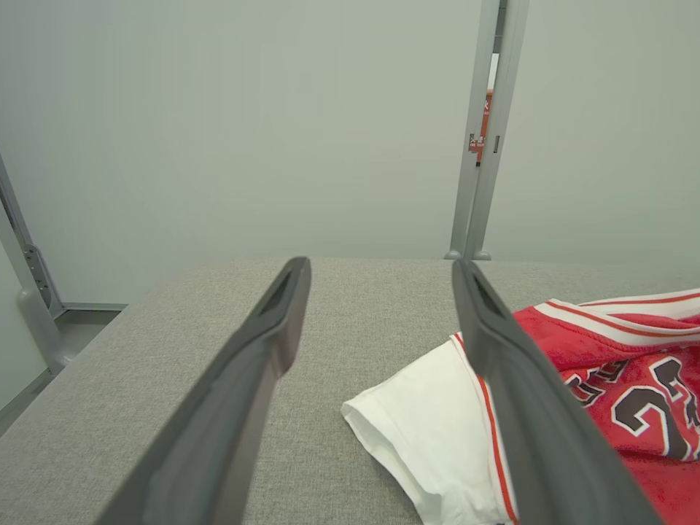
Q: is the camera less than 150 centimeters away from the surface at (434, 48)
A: Yes
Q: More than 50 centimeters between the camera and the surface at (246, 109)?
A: Yes
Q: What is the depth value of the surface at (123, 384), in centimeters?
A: ~30.8 centimeters
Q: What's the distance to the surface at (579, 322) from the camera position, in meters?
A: ~0.254 meters
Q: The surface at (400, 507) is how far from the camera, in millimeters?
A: ~214 millimeters
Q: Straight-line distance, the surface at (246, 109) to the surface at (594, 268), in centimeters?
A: ~65.7 centimeters
